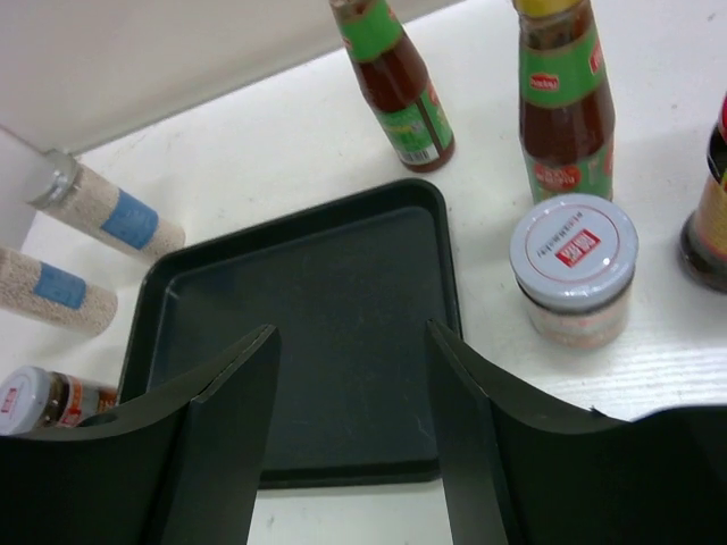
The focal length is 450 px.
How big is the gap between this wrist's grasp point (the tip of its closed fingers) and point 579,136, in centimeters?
18.3

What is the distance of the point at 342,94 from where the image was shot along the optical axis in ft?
1.675

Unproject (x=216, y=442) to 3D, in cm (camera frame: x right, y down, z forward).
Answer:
(-3.0, 3.3, 9.0)

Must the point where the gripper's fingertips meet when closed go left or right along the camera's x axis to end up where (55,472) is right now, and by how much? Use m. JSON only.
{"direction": "left", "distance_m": 0.028}

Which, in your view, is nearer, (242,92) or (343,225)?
(343,225)

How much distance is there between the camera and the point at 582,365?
290mm

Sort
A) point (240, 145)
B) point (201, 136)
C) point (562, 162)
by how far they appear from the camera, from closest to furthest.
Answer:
point (562, 162)
point (240, 145)
point (201, 136)

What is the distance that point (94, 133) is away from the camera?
758 millimetres

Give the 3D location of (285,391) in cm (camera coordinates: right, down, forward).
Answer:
(-6.8, 9.7, 37.9)

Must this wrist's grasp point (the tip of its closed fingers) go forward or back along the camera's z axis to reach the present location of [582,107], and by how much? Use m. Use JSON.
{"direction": "forward", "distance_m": 0.081}

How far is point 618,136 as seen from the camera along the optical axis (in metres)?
0.345

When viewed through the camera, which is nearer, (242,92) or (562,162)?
(562,162)

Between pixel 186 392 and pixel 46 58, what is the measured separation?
0.748 meters

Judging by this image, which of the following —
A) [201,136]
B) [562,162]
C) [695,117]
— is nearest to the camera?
[562,162]

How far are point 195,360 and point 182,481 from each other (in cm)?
39.2

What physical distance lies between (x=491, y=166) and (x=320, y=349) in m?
0.214

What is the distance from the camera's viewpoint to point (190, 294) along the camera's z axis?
0.482 metres

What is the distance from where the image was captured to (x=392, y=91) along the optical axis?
329 millimetres

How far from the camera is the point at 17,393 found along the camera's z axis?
0.381 metres

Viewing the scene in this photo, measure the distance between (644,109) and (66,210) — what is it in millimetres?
510

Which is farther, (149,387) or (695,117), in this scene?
(149,387)

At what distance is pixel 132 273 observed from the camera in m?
0.542

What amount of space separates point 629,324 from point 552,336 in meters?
0.053

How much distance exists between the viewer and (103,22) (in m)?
0.563

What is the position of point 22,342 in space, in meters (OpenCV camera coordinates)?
(-0.456, 0.087, 0.586)

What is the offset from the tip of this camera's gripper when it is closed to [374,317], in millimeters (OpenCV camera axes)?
(12, 15, 223)

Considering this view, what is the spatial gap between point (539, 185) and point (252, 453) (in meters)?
0.253
